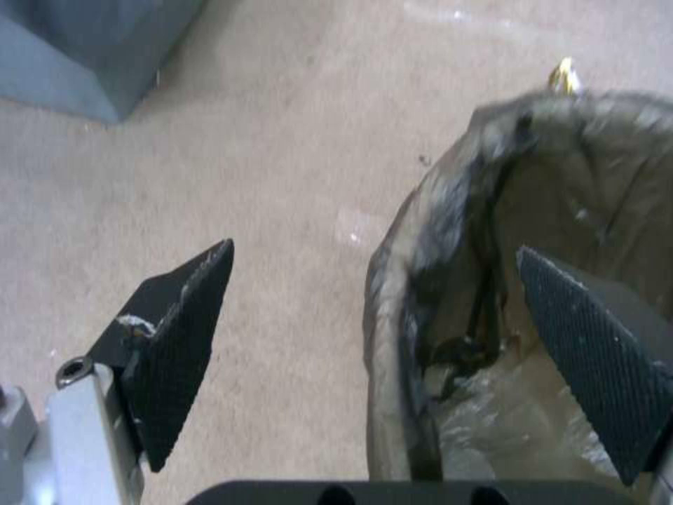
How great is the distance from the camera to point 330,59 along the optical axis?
617 mm

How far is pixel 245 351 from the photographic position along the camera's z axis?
39.7 cm

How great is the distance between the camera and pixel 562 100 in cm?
17.6

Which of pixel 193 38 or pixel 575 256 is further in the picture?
pixel 193 38

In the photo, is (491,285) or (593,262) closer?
(593,262)

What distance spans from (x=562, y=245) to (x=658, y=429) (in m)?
0.187

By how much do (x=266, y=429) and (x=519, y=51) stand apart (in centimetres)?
62.1

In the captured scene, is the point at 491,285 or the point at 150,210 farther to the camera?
the point at 150,210

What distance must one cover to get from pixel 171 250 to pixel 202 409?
6.96 inches

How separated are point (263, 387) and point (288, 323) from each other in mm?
63

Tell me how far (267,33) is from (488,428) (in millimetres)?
620

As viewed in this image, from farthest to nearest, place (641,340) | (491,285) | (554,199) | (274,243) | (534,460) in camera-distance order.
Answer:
1. (274,243)
2. (534,460)
3. (491,285)
4. (554,199)
5. (641,340)

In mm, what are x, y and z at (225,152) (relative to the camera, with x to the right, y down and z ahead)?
(-175, -123, 533)

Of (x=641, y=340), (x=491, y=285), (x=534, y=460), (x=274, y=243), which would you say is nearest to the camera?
(x=641, y=340)

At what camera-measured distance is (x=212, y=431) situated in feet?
1.189

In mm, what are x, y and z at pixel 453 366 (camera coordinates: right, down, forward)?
(126, 88, 367)

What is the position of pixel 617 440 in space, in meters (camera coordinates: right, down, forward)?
(0.063, 0.031, 0.077)

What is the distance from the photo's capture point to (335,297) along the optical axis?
425 mm

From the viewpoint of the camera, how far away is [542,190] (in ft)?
0.665

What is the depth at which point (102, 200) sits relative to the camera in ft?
1.646

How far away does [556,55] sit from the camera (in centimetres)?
59.3

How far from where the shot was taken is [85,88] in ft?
1.699

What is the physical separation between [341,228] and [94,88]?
1.349ft
